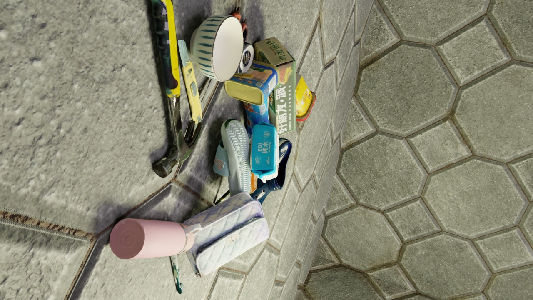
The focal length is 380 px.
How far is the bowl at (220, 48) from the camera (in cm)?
69.2
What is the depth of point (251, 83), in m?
0.830
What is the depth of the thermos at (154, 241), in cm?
69.8
